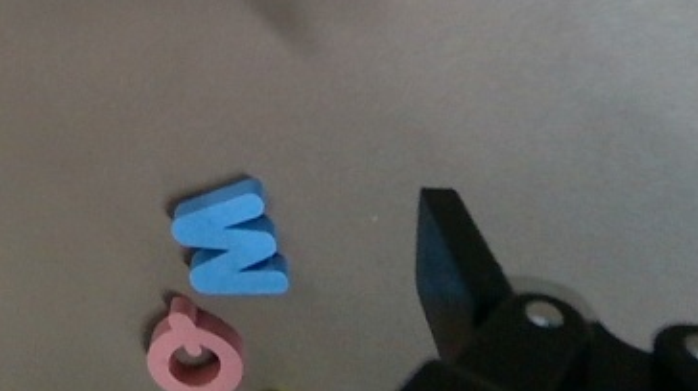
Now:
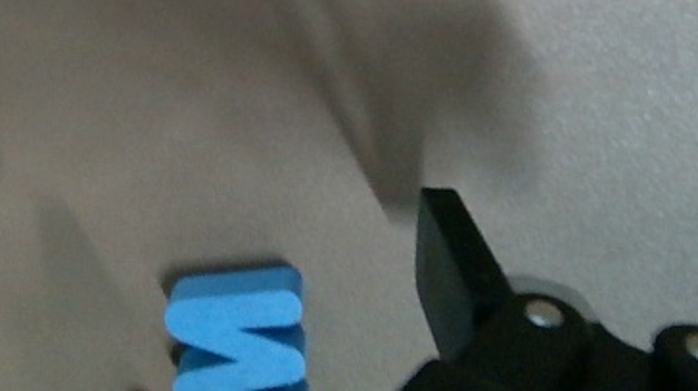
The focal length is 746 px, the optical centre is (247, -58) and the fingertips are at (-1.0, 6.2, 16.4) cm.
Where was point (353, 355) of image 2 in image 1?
[312, 230]
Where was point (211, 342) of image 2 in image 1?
[207, 241]
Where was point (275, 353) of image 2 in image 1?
[254, 239]
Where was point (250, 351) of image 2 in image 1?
[237, 241]
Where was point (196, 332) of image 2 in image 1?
[196, 238]
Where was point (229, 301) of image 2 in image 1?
[214, 210]
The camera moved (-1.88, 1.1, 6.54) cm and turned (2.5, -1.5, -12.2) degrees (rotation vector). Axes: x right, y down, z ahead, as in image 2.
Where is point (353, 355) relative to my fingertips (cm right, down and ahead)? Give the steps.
Same point in image 1: (312, 230)
Lens distortion: small
With the camera's turn undone = (312, 230) rotated by (-2.5, 1.5, 12.2) degrees = (266, 278)
Parallax in x = 266 - 353 = -87 px
Pixels from centre = 266 - 247 = 19 px
Depth = (focal length * move right - pixels from centre * move ahead) / parallax = (746 * (-1.88) - 19 * 6.54) / (-87) = (-1402.48 - 124.26) / (-87) = -1526.74 / (-87) = 17.5 cm
Right of the camera = (x - centre x) * depth / focal length = (353 - 247) * 17.5 / 746 = 2.5 cm
Down from the camera = (y - centre y) * depth / focal length = (355 - (-58)) * 17.5 / 746 = 9.7 cm
Offset = (right, down, depth) - fingertips = (2.5, 9.7, 17.5) - (-1.0, 6.2, 16.4) = (3.5, 3.5, 1.1) cm
Between the fingers? no
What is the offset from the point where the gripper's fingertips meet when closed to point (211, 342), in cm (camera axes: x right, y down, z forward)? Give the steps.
Same point in image 1: (207, 241)
Lens distortion: small
With the camera's turn undone = (207, 241) rotated by (-2.5, 1.5, 12.2) degrees = (159, 265)
Parallax in y = 265 - 342 = -77 px
Pixels from centre = 265 - (-58) = 323 px
Depth = (focal length * move down - pixels from centre * move ahead) / parallax = (746 * 1.1 - 323 * 6.54) / (-77) = (820.6 - 2112.42) / (-77) = -1291.82 / (-77) = 16.8 cm
Right of the camera = (x - centre x) * depth / focal length = (211 - 247) * 16.8 / 746 = -0.8 cm
Down from the camera = (y - centre y) * depth / focal length = (342 - (-58)) * 16.8 / 746 = 9.0 cm
Offset = (right, down, depth) - fingertips = (-0.8, 9.0, 16.8) - (-1.0, 6.2, 16.4) = (0.2, 2.8, 0.4) cm
Between the fingers? no
